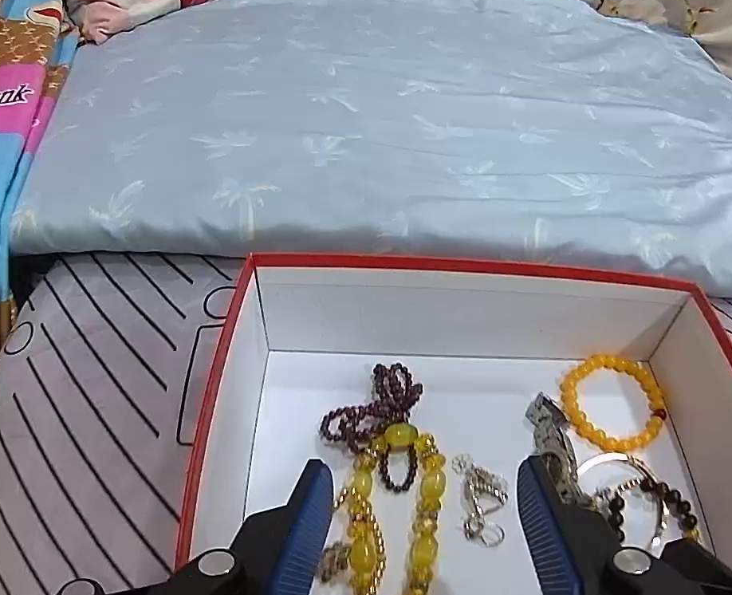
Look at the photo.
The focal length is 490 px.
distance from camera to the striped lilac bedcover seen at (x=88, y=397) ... 0.227 m.
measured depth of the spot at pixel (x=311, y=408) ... 0.232 m.
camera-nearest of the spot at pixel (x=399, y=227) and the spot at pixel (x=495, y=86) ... The spot at pixel (x=399, y=227).
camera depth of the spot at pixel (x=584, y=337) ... 0.246 m.
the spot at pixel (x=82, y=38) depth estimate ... 0.575 m.
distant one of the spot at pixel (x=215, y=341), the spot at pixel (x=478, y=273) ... The spot at pixel (x=215, y=341).
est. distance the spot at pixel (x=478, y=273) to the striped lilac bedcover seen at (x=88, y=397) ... 0.209 m.
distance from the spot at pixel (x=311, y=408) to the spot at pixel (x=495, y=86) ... 0.399 m.
